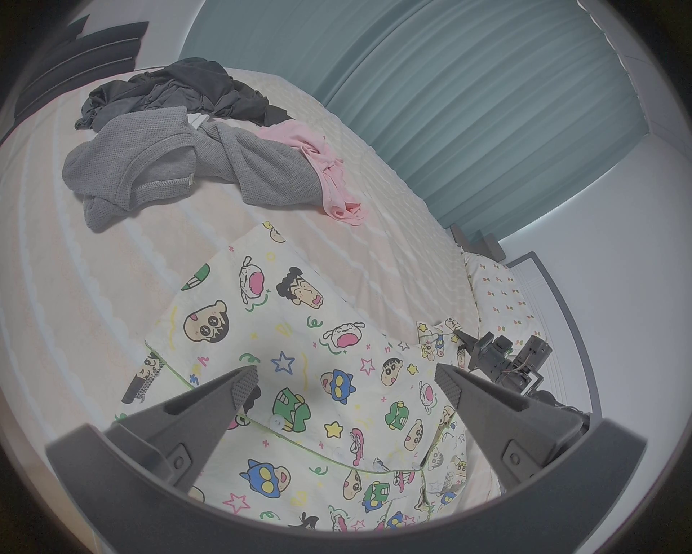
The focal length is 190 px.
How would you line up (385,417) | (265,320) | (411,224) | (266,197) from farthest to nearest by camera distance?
(411,224), (266,197), (385,417), (265,320)

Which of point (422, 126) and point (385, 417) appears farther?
point (422, 126)

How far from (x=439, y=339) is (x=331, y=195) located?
391 mm

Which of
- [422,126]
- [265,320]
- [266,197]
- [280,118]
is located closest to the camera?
[265,320]

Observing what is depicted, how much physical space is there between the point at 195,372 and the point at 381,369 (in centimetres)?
23.6

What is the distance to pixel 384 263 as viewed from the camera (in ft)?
1.376

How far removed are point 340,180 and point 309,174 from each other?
6.44 inches

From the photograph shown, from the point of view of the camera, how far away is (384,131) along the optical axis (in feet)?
3.318

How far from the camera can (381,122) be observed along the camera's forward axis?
0.975 meters

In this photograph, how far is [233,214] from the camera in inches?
9.46

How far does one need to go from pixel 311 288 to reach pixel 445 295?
0.522 meters

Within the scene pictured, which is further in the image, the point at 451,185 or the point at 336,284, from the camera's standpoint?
the point at 451,185

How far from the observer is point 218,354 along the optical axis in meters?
0.155

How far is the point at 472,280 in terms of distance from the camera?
897mm

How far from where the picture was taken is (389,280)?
403 mm

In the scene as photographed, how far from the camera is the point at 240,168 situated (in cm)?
22.6

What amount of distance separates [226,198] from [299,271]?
0.544 ft

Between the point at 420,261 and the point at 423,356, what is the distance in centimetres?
33.2

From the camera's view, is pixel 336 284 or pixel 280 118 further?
pixel 280 118

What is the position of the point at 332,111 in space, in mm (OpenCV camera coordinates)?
(-91, -1095, 978)

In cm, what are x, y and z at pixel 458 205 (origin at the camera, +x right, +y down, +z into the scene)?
(87.4, -55.9, 125.1)

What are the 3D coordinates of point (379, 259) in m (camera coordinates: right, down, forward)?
(0.075, -0.039, 0.417)

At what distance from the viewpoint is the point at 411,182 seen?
1.219 metres
